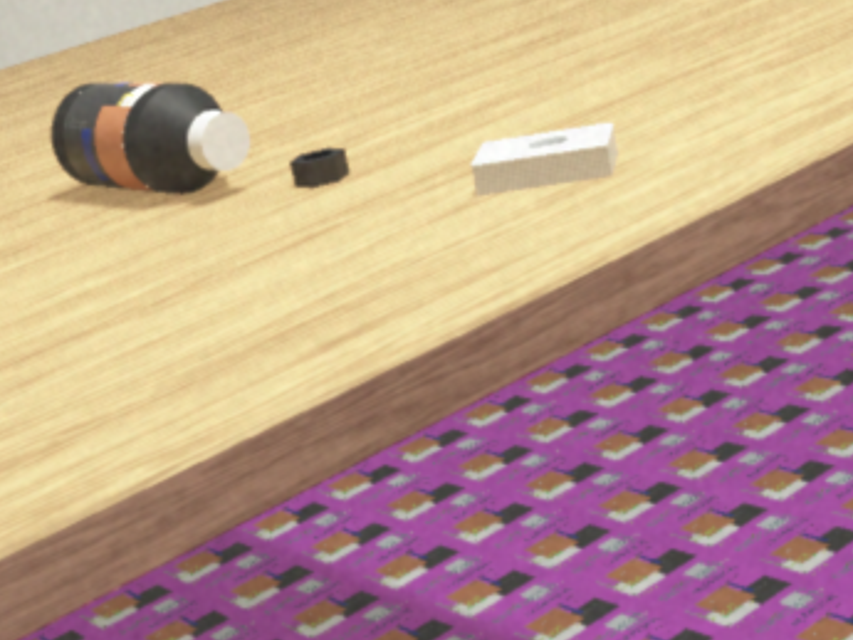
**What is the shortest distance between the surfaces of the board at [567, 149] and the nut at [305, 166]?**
approximately 87 mm

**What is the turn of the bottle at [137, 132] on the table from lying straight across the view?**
approximately 48°

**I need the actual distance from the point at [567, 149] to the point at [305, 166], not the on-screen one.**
approximately 154 mm

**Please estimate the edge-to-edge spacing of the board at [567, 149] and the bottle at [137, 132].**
approximately 136 mm

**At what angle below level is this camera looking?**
approximately 18°

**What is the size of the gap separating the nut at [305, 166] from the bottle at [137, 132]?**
approximately 25 mm

